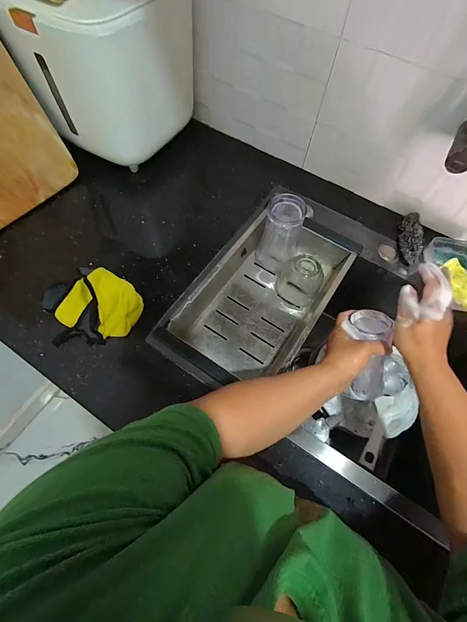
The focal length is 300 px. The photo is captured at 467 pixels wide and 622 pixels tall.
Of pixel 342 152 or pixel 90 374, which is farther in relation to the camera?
pixel 342 152

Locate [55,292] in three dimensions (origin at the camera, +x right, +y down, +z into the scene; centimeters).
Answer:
(-28.3, -2.9, 48.1)

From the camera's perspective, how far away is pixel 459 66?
42.1cm

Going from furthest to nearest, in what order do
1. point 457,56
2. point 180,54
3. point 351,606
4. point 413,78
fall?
point 180,54 → point 413,78 → point 457,56 → point 351,606

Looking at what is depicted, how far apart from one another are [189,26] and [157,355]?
1.925ft

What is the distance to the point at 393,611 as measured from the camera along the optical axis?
0.793 feet

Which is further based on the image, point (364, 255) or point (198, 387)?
point (364, 255)

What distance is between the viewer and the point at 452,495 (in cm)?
31.6

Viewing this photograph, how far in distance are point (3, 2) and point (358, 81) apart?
564mm

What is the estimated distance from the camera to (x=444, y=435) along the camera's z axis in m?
0.337

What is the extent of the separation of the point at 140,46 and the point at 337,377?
0.580m

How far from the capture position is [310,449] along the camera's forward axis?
410 millimetres

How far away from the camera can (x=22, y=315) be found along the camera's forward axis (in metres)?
0.474

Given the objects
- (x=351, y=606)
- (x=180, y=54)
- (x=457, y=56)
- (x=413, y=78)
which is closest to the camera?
(x=351, y=606)

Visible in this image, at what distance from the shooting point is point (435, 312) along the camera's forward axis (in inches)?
14.34

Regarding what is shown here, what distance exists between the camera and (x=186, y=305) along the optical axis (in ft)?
1.626

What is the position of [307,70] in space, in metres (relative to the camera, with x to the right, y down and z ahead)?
(0.128, -0.419, 0.525)

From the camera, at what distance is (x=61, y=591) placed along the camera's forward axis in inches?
6.20

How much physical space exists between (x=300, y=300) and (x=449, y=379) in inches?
10.54

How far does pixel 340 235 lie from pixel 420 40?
290mm

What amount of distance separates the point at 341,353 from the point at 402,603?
25.1 centimetres

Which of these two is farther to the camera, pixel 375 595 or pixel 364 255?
pixel 364 255

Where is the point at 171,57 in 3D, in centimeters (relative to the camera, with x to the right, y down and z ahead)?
(-11.1, -45.7, 54.4)
